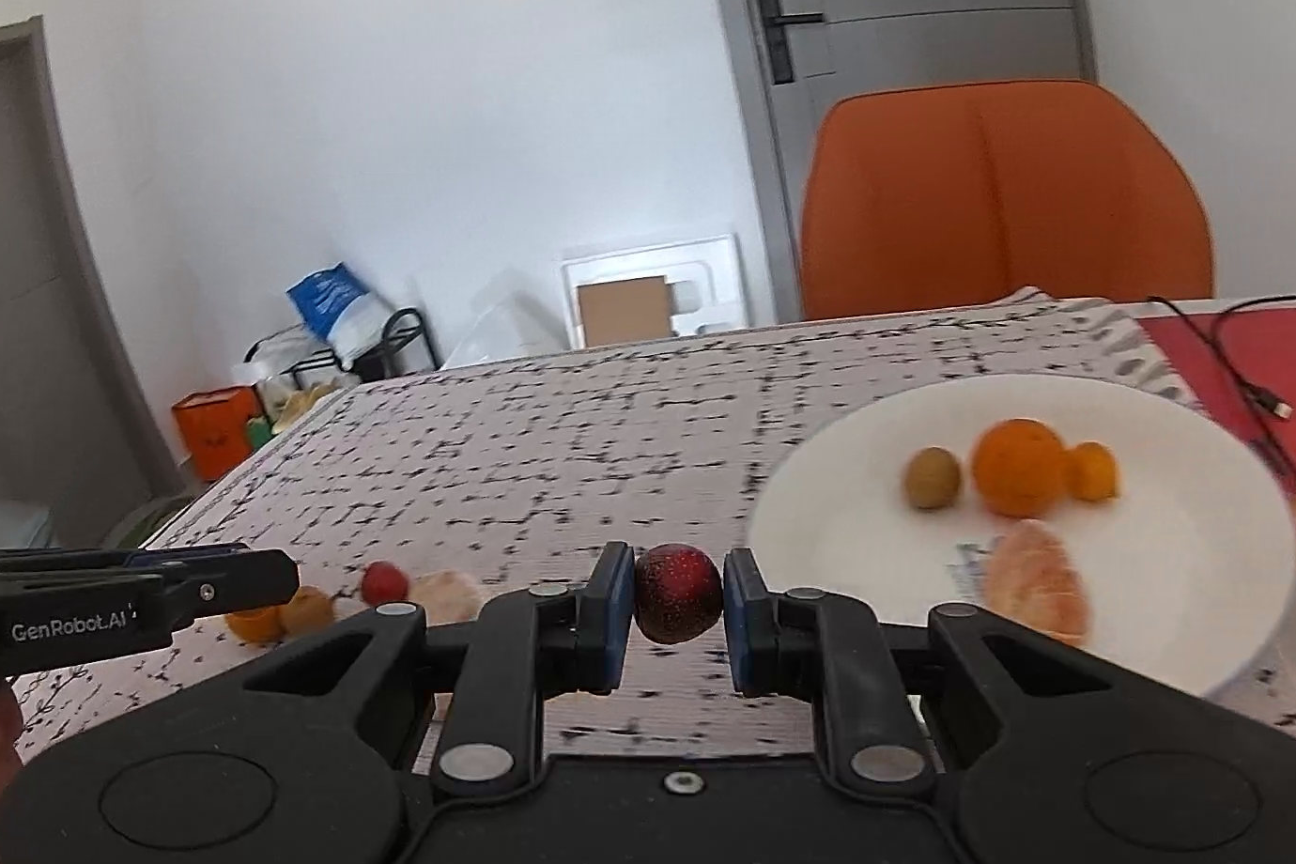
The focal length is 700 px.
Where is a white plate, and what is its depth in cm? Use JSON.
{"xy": [1227, 541], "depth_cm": 19.4}
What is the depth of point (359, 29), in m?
1.64
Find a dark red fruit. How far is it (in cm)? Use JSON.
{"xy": [675, 592], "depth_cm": 12.2}
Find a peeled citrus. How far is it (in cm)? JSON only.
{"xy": [1037, 592], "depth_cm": 20.5}
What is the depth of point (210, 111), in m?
1.80
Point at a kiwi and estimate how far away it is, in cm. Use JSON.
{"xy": [934, 476], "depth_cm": 27.7}
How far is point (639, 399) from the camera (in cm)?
45.7
